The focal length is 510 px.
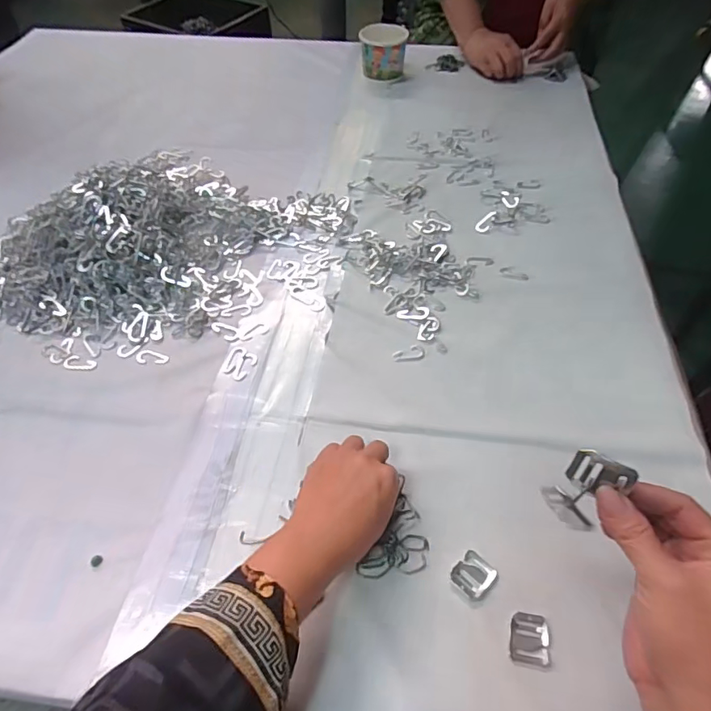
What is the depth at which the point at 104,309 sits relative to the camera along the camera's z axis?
0.619m

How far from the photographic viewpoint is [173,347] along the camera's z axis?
0.596 metres

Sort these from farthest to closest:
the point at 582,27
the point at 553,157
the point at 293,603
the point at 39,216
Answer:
the point at 582,27 → the point at 553,157 → the point at 39,216 → the point at 293,603

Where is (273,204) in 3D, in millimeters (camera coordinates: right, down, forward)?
(-122, -226, 754)

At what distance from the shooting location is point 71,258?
2.040 ft

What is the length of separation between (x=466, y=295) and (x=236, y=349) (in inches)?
11.34

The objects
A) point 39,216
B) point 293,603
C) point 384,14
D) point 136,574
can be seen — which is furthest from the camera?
point 384,14

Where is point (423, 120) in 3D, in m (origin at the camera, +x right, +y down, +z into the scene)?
(0.125, -0.429, 0.925)

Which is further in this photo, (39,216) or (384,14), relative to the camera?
(384,14)

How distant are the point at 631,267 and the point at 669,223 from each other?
1.902 m

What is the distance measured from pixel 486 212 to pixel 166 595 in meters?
0.622

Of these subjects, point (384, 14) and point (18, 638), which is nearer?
point (18, 638)

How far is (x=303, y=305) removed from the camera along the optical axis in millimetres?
629

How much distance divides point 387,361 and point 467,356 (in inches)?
3.53

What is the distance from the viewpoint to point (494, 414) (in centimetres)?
51.5

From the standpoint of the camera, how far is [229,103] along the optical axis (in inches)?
40.68

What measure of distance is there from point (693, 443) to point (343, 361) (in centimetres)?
35.9

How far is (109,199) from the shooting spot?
0.635m

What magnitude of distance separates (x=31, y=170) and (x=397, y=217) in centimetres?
62.4

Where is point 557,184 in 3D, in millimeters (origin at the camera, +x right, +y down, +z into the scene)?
(312, -263, 780)

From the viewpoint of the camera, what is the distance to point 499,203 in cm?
75.1

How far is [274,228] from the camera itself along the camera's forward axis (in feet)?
2.370

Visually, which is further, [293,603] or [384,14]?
[384,14]
